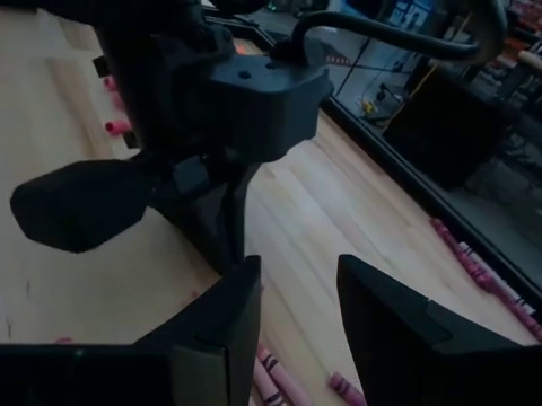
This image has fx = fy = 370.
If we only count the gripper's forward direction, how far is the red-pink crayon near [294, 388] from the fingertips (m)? Around 0.057 m to go.
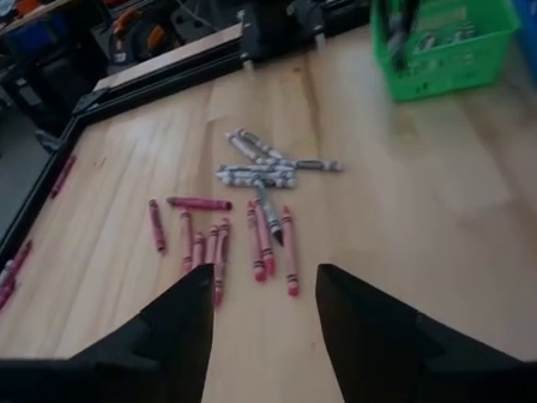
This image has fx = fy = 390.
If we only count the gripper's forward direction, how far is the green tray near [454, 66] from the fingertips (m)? Around 0.272 m to go.
